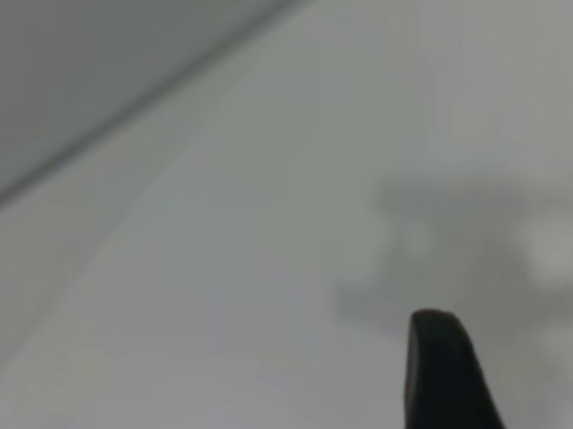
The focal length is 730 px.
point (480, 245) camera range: 53.1 centimetres
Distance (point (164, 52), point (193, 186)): 10.9 centimetres
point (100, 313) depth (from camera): 60.9 centimetres
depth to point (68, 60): 53.7 centimetres
